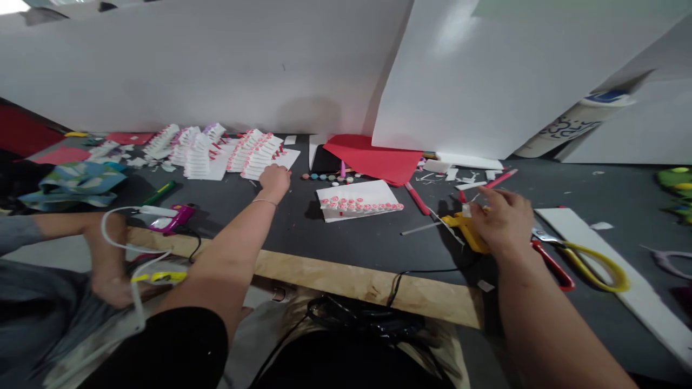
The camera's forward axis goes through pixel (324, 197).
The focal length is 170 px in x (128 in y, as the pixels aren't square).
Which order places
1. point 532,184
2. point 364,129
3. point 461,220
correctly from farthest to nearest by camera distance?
point 364,129 > point 532,184 > point 461,220

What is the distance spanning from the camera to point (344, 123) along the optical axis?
0.571 metres

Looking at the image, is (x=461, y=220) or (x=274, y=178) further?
(x=274, y=178)

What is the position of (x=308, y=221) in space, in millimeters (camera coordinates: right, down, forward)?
(-40, 79, 417)

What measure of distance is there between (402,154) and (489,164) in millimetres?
226

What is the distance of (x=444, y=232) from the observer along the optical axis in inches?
14.39

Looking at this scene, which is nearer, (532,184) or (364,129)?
(532,184)

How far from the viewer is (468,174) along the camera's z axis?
0.451 metres

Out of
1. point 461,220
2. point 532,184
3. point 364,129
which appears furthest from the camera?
point 364,129

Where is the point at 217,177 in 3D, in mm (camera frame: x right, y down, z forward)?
(-354, -87, 559)

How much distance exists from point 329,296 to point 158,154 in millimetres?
904

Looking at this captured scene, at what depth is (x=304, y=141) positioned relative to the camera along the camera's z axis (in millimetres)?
624

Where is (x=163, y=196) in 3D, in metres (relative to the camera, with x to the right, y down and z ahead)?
(-0.502, -0.003, 0.528)

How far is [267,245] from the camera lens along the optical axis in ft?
1.281

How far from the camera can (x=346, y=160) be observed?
1.683 feet

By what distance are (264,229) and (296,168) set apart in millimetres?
285

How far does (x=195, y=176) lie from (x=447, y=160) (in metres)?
0.778

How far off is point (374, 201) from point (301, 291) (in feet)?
1.305

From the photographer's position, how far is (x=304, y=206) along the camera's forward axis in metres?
0.449

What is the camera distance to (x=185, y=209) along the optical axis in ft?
1.536

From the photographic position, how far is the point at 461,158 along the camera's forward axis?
0.467 meters

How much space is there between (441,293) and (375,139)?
489 mm

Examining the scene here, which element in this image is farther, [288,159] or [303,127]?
[303,127]
